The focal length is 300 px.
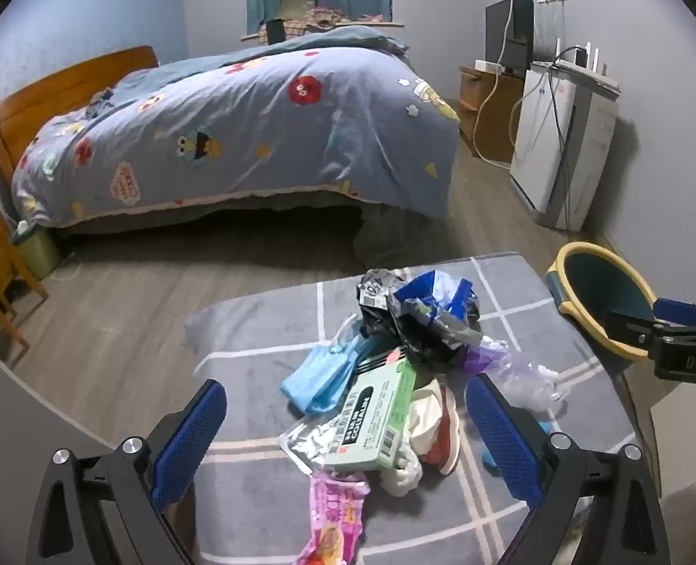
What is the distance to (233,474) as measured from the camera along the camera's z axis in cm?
24.3

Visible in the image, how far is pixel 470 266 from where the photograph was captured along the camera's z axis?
45.0 cm

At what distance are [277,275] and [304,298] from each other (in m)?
0.40

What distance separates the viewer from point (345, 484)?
214 mm

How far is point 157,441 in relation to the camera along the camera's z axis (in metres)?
0.07

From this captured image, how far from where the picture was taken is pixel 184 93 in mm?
625

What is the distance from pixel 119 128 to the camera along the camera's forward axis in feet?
2.14

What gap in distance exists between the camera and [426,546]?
0.19m

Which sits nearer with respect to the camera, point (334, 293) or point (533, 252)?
point (334, 293)

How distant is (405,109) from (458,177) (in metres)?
0.77

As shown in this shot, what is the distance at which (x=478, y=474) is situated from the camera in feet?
0.77

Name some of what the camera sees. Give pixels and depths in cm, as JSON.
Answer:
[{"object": "grey checked cushion", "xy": [270, 506], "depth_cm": 22.1}, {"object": "bin", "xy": [596, 297], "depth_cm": 47.5}, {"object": "pink snack wrapper", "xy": [330, 530], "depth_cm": 19.1}, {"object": "blue cartoon duvet", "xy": [250, 122], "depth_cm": 62.2}, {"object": "blue-and-silver foil bag", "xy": [443, 291], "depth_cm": 32.1}, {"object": "green box", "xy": [377, 418], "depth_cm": 23.0}]

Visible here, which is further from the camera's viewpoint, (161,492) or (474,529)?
(474,529)

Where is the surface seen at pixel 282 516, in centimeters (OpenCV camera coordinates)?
(-6.2, 21.9, 21.4)

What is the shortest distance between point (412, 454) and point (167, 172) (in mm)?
894

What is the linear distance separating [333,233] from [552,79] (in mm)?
961

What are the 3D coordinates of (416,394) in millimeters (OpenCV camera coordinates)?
(61, 98, 247)
